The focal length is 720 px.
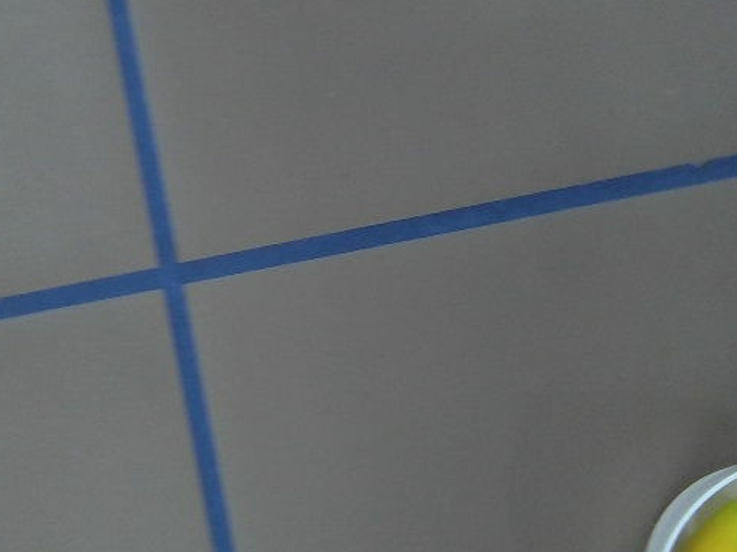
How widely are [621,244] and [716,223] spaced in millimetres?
41

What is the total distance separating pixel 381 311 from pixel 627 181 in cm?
12.1

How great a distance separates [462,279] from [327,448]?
0.317 ft

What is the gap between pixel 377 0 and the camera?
1.104 ft

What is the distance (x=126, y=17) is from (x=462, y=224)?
0.187m

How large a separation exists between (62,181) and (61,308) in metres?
0.061

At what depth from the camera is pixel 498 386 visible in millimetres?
318

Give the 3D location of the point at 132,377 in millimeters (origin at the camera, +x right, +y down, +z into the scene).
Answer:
(-109, 47, 327)

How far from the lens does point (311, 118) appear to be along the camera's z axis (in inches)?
13.12

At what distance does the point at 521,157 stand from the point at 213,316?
0.156 metres

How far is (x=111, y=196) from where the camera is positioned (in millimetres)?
335

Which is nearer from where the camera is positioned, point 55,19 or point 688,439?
point 688,439

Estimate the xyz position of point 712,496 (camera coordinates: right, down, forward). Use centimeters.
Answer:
(13.6, 8.7, 28.9)

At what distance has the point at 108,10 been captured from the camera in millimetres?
343

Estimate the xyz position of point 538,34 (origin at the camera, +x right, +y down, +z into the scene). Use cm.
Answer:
(7.6, -10.7, 33.1)

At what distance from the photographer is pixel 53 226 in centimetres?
33.6

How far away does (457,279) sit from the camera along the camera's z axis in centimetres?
32.3

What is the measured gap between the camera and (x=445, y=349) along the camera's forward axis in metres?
0.321

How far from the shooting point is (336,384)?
1.057 ft
